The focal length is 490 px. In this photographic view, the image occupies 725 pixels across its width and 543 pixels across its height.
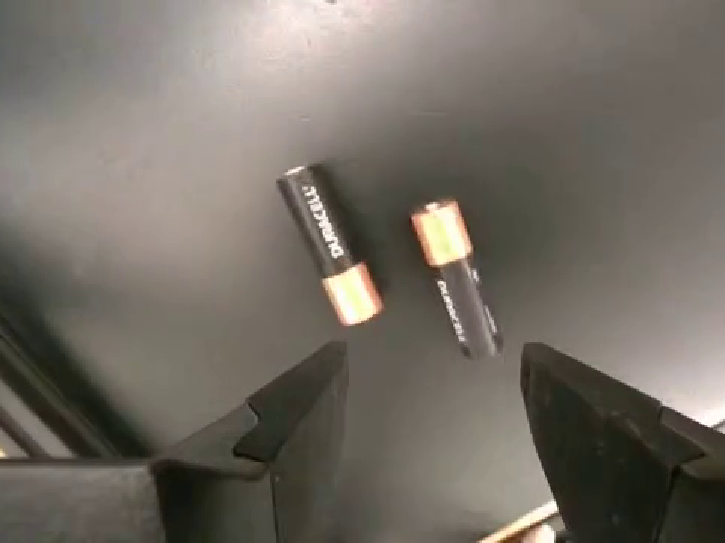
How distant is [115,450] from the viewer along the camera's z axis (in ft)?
0.623

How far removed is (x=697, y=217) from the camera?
15.2 cm

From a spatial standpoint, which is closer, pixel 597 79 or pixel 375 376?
pixel 597 79

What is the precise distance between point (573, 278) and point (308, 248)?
0.296 ft

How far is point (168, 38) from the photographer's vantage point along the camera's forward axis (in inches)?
6.08

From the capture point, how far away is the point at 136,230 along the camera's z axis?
6.85 inches

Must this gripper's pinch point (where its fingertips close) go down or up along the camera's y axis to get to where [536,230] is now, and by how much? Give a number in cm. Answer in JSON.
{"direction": "up", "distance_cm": 3.4}

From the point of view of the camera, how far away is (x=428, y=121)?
15.4 cm

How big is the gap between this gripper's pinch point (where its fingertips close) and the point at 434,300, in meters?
0.064

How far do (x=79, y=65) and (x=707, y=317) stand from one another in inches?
8.86

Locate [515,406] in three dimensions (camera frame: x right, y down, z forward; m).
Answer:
(0.058, 0.051, 0.180)

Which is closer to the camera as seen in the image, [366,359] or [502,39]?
[502,39]

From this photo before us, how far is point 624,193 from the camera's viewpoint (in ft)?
0.501

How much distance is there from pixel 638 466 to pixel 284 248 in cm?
13.2

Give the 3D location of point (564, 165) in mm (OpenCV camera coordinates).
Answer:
(64, -34, 153)

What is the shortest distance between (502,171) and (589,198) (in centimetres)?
3.0

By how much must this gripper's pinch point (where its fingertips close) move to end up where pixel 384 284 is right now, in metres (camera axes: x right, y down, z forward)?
(-0.008, -0.016, 0.063)

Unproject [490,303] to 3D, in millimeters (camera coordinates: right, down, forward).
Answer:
(45, 11, 169)

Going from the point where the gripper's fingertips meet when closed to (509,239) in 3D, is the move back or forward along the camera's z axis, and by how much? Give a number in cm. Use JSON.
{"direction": "forward", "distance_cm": 5.3}

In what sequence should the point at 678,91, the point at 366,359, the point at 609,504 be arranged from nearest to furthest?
the point at 609,504, the point at 678,91, the point at 366,359

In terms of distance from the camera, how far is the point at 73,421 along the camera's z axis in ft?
0.593

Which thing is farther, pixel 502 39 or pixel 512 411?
pixel 512 411

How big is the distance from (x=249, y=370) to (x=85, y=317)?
63mm

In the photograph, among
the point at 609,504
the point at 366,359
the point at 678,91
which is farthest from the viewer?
the point at 366,359

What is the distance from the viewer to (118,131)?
0.164 metres

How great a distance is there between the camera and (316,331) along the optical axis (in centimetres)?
18.0
